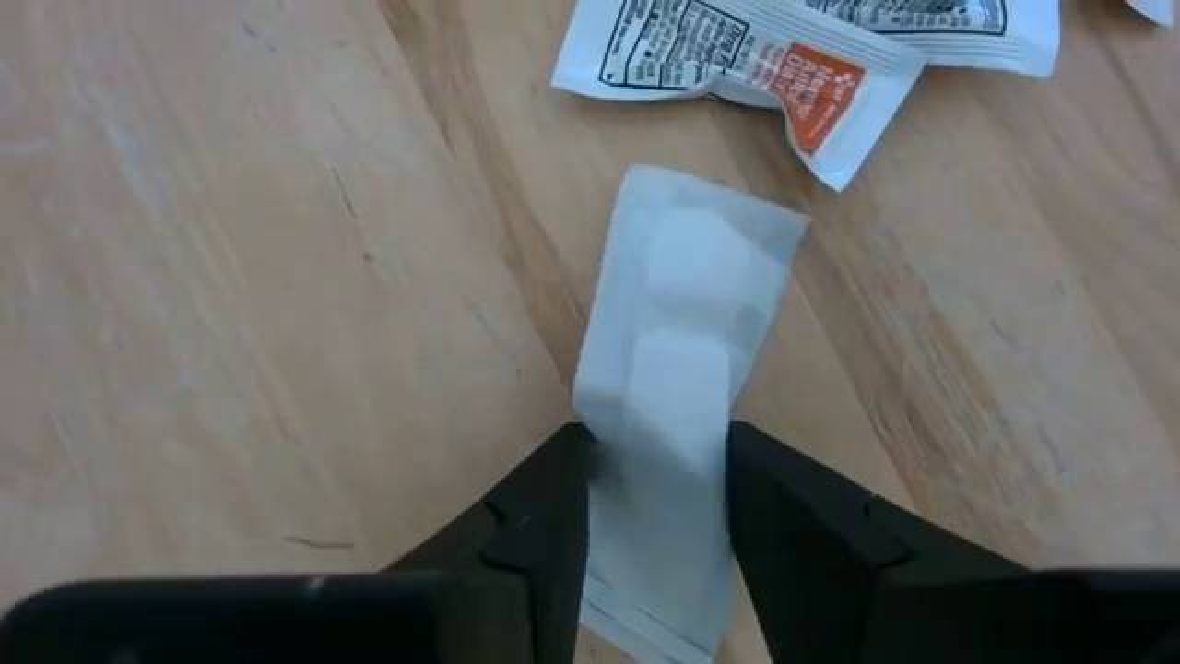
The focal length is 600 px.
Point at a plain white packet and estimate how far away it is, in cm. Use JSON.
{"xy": [703, 240], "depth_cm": 9.1}
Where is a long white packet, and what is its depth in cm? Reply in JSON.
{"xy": [764, 54], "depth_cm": 9.0}
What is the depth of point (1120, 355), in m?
0.09
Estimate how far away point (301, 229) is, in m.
0.09
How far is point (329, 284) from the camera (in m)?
0.09
